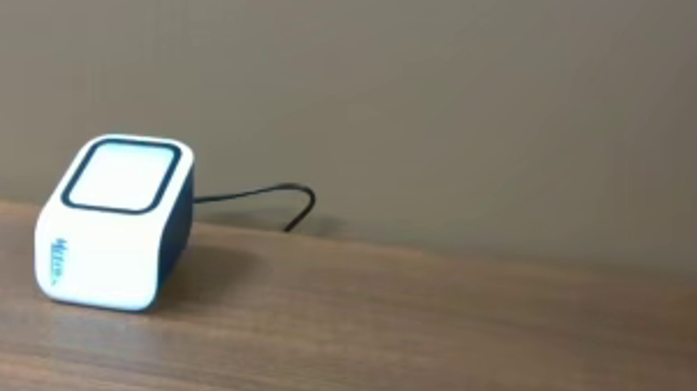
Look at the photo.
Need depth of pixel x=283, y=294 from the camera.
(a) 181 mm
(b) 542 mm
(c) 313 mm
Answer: b
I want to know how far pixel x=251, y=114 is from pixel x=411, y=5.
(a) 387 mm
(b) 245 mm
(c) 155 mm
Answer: c
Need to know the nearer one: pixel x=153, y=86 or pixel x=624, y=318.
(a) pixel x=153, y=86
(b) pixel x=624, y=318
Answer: b
